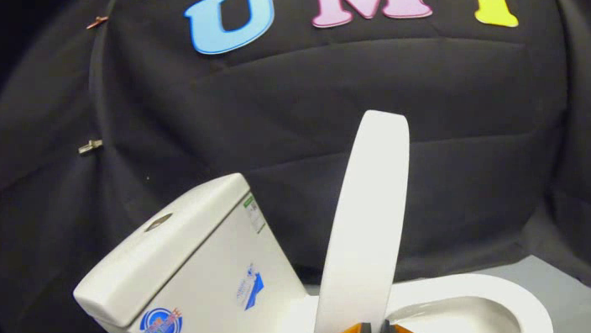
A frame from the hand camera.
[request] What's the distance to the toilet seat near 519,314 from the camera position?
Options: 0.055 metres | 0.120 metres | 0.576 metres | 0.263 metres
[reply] 0.263 metres
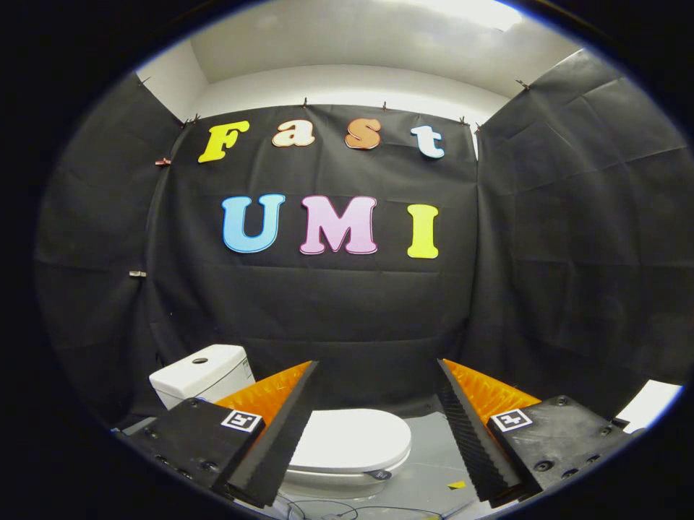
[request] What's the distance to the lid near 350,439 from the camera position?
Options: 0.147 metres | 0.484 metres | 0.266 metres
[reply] 0.484 metres
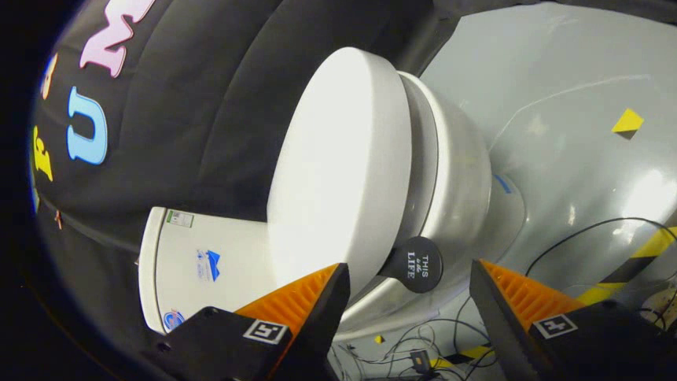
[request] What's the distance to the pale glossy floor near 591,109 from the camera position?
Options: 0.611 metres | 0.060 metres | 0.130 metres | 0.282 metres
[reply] 0.282 metres
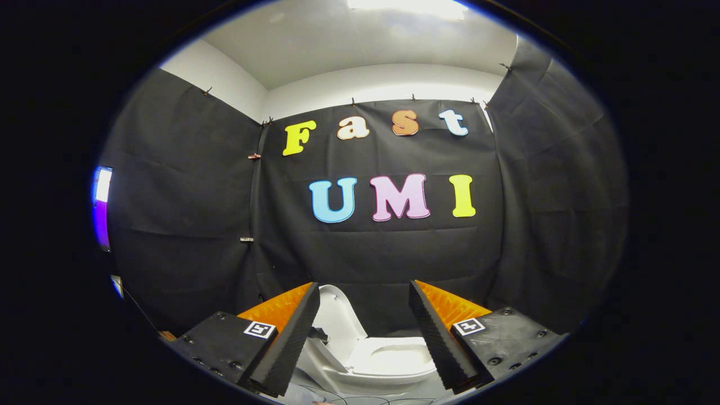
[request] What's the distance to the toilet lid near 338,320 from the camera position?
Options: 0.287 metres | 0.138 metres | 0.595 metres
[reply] 0.595 metres
